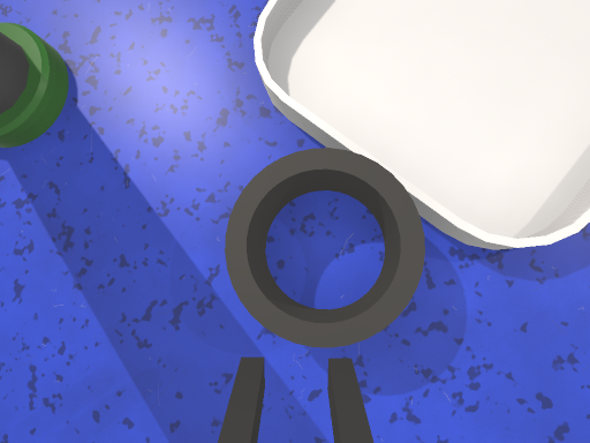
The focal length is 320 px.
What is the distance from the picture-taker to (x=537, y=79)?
20.2 cm

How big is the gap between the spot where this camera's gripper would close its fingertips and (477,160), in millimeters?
173

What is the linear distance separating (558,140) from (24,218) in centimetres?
36.1

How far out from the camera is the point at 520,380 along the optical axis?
0.184 m

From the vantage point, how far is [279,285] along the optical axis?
20.7 centimetres

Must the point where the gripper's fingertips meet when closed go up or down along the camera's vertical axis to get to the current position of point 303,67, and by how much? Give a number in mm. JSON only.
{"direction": "up", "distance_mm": 152}

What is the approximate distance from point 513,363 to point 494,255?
6.2 cm

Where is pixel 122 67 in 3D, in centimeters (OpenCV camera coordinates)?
(-12.9, -11.5, 24.1)

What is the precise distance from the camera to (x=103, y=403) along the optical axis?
0.688ft

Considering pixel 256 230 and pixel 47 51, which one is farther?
pixel 47 51

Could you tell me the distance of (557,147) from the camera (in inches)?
7.69

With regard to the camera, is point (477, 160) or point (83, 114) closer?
point (477, 160)

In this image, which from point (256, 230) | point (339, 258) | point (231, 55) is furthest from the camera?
point (231, 55)

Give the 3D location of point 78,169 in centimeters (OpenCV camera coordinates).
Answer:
(-15.7, -3.8, 23.4)

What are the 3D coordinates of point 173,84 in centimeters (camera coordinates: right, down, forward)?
(-8.8, -9.9, 23.5)

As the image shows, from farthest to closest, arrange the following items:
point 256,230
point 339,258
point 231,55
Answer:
point 231,55 → point 339,258 → point 256,230

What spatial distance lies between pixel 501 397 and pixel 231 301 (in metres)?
0.168

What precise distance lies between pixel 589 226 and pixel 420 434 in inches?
6.18

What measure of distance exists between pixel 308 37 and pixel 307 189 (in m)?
0.109

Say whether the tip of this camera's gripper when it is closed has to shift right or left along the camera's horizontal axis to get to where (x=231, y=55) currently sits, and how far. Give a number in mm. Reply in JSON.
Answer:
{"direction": "left", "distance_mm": 46}

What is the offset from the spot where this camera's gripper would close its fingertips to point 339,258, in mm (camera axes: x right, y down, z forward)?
(28, -23, 105)

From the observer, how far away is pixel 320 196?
211 millimetres

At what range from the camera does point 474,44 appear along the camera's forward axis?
0.688 ft

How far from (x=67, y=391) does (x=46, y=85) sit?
0.210m

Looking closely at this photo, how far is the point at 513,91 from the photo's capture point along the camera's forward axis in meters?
0.203

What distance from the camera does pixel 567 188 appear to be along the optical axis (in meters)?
0.192

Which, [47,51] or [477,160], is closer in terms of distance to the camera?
[477,160]
